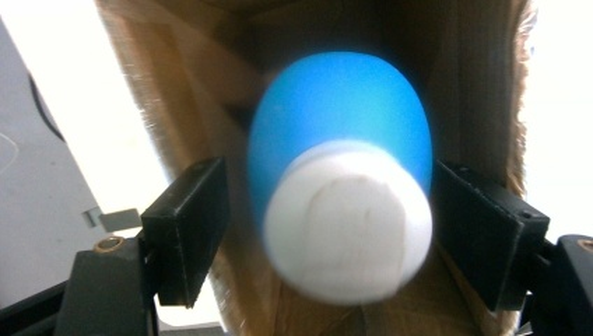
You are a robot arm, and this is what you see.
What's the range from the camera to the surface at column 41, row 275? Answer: 126.0 centimeters, roughly.
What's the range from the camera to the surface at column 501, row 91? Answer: 8.0 centimeters, roughly.
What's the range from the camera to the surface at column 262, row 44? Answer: 22.3 centimeters, roughly.
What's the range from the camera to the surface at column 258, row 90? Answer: 20.2 centimeters, roughly.
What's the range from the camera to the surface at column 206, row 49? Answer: 12.5 centimeters, roughly.
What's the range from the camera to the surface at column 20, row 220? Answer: 116.8 centimeters, roughly.
